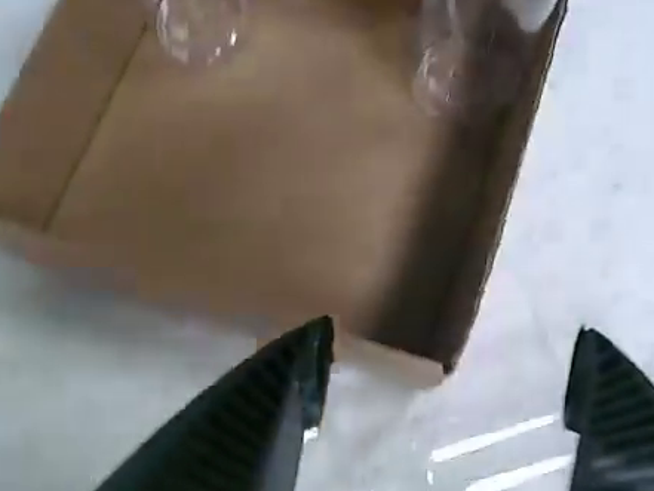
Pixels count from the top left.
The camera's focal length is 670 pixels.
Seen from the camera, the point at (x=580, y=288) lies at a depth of 10.0 inches.
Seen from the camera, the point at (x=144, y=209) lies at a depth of 10.6 inches.
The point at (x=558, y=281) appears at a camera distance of 10.0 inches.
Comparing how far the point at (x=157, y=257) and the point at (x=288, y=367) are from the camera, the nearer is the point at (x=288, y=367).
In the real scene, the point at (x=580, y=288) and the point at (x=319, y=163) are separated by 4.5 inches, point to point.
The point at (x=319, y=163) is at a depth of 10.7 inches.
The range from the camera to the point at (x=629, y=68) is 11.1 inches.
